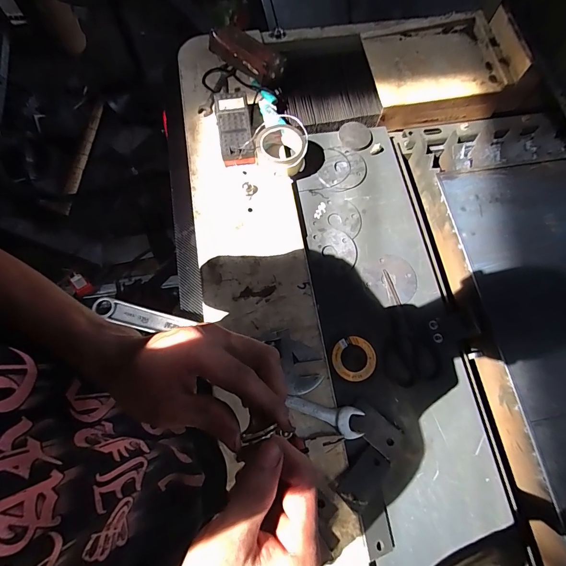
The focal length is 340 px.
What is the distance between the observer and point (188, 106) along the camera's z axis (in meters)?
0.763

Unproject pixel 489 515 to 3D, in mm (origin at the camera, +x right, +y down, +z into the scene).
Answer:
(338, 380, 556)

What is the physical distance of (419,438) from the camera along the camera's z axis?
1.956ft

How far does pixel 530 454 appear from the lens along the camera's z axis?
1.985ft

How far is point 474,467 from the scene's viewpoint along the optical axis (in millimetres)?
573

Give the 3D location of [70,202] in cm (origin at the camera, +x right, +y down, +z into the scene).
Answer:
(-89.6, -34.0, 143.5)

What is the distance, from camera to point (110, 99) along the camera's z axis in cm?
165.5

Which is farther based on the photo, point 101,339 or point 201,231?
point 201,231

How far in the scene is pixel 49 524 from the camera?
0.225 m

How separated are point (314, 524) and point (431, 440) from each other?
0.467m

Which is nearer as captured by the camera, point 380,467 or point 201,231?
point 380,467

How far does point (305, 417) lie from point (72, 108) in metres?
1.758

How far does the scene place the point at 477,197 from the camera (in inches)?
27.97

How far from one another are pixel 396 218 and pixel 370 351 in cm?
29.4

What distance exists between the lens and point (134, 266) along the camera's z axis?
4.892 feet

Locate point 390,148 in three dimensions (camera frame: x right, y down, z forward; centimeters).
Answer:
(24.5, -30.6, 77.8)

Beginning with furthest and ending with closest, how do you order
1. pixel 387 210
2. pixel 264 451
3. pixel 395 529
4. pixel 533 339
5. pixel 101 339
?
pixel 387 210
pixel 533 339
pixel 395 529
pixel 101 339
pixel 264 451

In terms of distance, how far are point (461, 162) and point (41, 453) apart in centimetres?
89.6

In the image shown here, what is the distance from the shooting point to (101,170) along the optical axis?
5.128ft

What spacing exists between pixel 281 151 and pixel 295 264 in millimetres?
274

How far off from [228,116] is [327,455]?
67.9cm

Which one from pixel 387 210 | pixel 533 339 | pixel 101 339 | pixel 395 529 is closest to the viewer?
pixel 101 339

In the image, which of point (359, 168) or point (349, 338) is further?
point (359, 168)
